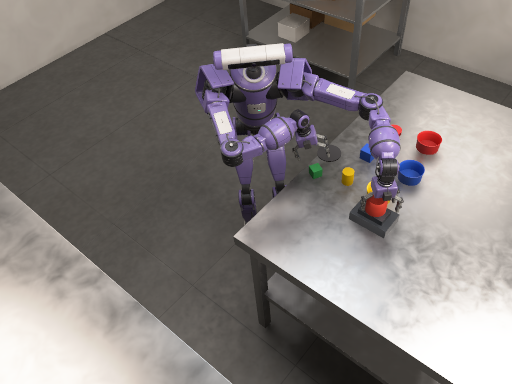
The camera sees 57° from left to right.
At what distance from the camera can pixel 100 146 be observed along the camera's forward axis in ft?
12.653

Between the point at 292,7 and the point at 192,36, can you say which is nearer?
the point at 292,7

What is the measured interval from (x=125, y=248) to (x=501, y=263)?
2248 mm

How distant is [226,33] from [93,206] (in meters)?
2.480

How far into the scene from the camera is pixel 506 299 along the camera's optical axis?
1.804 metres

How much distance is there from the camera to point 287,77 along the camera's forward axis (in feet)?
6.911

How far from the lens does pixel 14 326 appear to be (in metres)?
0.906

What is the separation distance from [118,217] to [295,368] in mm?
1627

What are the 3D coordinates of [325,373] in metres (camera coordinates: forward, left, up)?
(2.512, -0.372, -0.971)

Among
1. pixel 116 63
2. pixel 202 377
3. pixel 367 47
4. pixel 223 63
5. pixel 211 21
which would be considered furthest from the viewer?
pixel 211 21

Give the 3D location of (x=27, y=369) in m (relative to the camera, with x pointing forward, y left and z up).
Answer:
(0.847, 0.412, -0.320)

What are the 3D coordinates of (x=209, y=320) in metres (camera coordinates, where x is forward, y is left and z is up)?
(2.760, 0.273, -0.755)

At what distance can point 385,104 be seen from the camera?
2.631 metres

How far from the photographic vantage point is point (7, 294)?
37.60 inches

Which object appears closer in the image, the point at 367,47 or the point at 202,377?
the point at 202,377

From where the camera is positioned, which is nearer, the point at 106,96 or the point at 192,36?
the point at 106,96

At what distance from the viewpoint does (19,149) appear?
3897mm

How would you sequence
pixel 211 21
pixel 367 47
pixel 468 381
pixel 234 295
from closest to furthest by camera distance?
pixel 468 381, pixel 234 295, pixel 367 47, pixel 211 21

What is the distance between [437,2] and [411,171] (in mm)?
2455

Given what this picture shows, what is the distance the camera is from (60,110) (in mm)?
4219

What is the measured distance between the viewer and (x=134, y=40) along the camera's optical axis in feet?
16.242

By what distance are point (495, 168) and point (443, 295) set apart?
2.592 feet

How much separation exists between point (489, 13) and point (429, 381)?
3.065 metres
